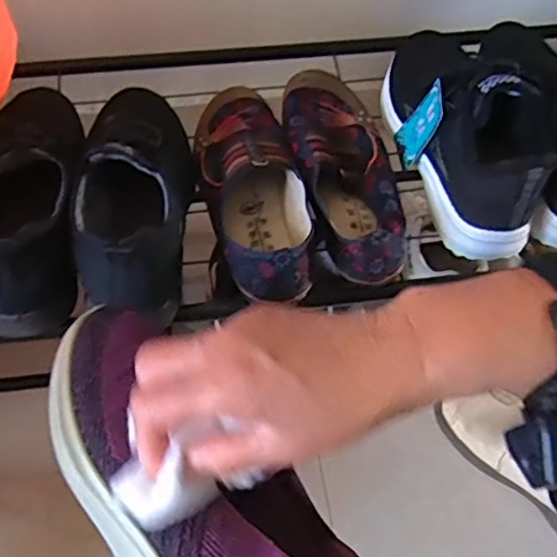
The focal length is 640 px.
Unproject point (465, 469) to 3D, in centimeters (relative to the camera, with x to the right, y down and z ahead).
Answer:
(21.2, 21.7, 75.4)

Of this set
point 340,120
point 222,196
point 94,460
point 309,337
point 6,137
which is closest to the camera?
point 309,337

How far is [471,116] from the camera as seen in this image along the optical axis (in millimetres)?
531

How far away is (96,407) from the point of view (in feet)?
1.152

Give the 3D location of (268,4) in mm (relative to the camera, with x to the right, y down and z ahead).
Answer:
(-11, -329, 754)

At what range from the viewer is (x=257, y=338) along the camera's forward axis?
0.296m

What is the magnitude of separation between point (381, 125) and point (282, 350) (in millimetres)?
428

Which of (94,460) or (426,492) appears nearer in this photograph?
(94,460)

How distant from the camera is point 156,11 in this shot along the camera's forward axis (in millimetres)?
726

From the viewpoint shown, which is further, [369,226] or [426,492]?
[426,492]

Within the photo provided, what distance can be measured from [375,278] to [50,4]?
0.495m

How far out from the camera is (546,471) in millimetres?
296

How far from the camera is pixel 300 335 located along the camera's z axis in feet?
0.986

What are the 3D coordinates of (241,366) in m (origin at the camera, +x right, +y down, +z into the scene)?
(-0.017, 0.039, 0.285)

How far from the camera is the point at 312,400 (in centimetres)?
28.3

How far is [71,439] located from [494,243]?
383 mm

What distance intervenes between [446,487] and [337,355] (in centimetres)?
52.6

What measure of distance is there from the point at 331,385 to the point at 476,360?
6.5 cm

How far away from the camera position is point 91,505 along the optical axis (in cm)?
33.7

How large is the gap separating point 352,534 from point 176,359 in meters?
0.482

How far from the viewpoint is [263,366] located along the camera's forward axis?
28.6 cm

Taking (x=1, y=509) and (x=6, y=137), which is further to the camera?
(x=1, y=509)

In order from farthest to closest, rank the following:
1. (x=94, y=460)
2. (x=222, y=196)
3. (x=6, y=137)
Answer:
(x=222, y=196) > (x=6, y=137) > (x=94, y=460)
